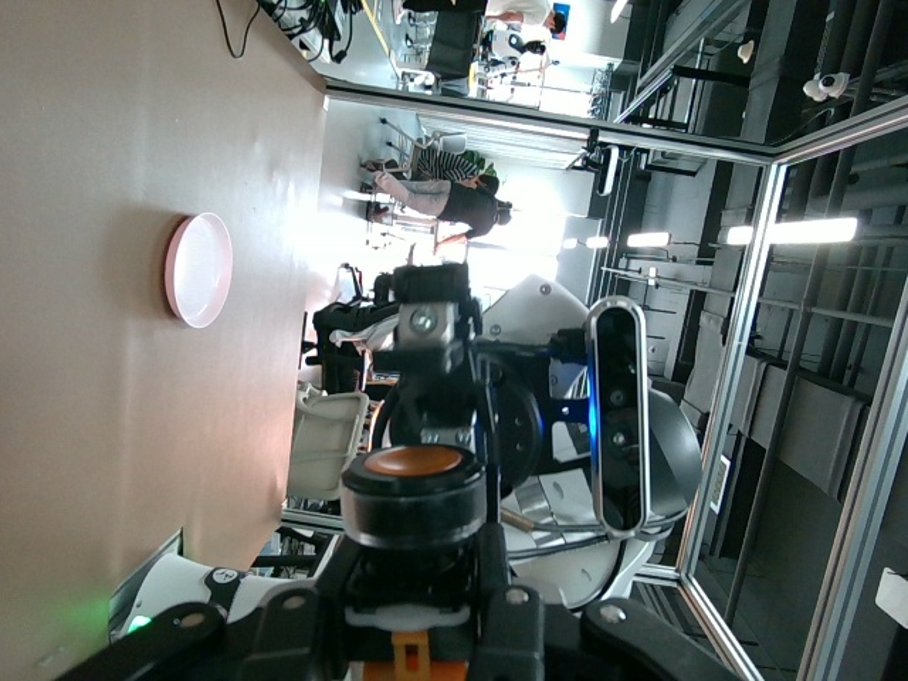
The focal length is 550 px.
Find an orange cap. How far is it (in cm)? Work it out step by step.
Position in the image: (413, 463)
Endpoints: (366, 461), (461, 461)
Apparent size = 461 - 366 = 95 px
Real size ≈ 2.5 cm
Depth = focal length * real size / apparent size = 550 * 2.5 / 95 = 14.5 cm
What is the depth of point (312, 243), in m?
1.56
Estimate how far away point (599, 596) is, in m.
0.51
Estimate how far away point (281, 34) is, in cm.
111.0
